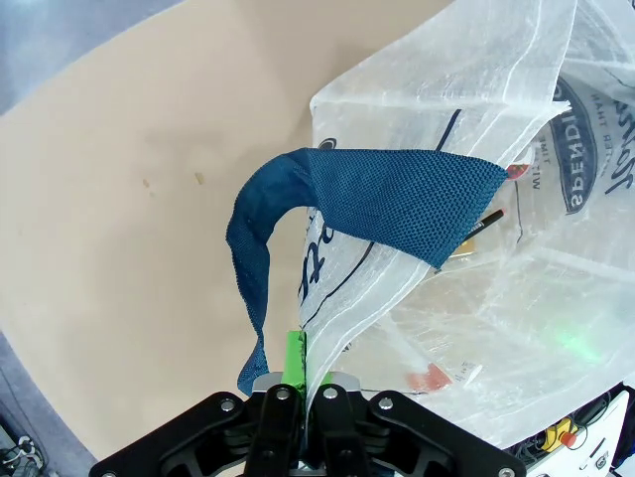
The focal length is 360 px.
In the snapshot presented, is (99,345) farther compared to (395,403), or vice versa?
(99,345)

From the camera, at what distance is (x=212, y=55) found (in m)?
0.32

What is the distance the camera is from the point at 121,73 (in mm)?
304

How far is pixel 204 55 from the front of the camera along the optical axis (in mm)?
315

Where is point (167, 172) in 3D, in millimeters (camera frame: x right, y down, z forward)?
(-164, -88, 343)

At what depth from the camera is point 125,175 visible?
0.34m

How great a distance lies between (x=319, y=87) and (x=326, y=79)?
0.01 metres

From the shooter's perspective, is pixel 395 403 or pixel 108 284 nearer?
pixel 395 403

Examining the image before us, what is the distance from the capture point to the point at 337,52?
332mm

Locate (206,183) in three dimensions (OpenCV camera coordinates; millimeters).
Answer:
(-122, -76, 353)

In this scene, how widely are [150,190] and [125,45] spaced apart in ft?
0.55

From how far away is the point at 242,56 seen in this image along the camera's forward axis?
32.1 cm

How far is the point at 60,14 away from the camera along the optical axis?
26.78 inches

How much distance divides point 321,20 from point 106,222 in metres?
0.32

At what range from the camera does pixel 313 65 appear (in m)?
0.33

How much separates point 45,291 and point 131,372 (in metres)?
0.15

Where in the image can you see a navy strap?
(368, 199)

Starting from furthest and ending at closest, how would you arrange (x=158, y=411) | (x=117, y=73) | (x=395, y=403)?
(x=158, y=411) → (x=117, y=73) → (x=395, y=403)
